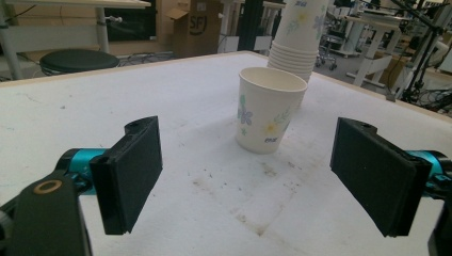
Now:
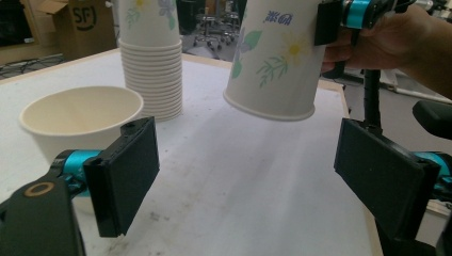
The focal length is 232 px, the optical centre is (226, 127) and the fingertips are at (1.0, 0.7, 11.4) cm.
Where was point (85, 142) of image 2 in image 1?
[277, 98]
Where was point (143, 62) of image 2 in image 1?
[288, 60]
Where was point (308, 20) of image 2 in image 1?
out of view
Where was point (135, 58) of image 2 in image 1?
[284, 57]
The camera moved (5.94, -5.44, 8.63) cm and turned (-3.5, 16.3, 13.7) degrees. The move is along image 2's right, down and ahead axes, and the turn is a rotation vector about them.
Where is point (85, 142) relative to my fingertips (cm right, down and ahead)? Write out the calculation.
In image 1: (277, 98)
Lens distortion: small
Corrected for the turn = (277, 98) rotated by (3.5, -16.3, -13.7) degrees = (201, 81)
Disparity in x = 201 - 85 = 116 px
Pixels from centre = 201 - 226 = -25 px
Depth = (focal length * move right - pixels from centre * move ahead) / disparity = (232 * 5.94 - (-25) * 8.63) / 116 = (1378.08 - (-215.75)) / 116 = 1593.83 / 116 = 13.7 cm
Right of the camera = (x - centre x) * depth / focal length = (85 - 226) * 13.7 / 232 = -8.3 cm
Down from the camera = (y - centre y) * depth / focal length = (142 - 127) * 13.7 / 232 = 0.9 cm
From the fingertips = (right, down, depth) - fingertips = (-8.3, 0.9, 13.7) - (1.0, 0.7, 11.4) = (-9.3, 0.2, 2.3) cm
If I closed now, would that point be between the fingertips? no
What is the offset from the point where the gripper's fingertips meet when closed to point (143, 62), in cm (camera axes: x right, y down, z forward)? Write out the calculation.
In image 1: (288, 60)
Lens distortion: small
Corrected for the turn = (288, 60) rotated by (3.5, -16.3, -13.7) degrees = (203, 41)
Disparity in x = 203 - 143 = 60 px
Pixels from centre = 203 - 226 = -23 px
Depth = (focal length * move right - pixels from centre * move ahead) / disparity = (232 * 5.94 - (-23) * 8.63) / 60 = (1378.08 - (-198.49)) / 60 = 1576.57 / 60 = 26.3 cm
Right of the camera = (x - centre x) * depth / focal length = (143 - 226) * 26.3 / 232 = -9.4 cm
Down from the camera = (y - centre y) * depth / focal length = (62 - 127) * 26.3 / 232 = -7.4 cm
From the fingertips = (right, down, depth) - fingertips = (-9.4, -7.4, 26.3) - (1.0, 0.7, 11.4) = (-10.4, -8.1, 14.9) cm
If I closed now, would that point be between the fingertips? no
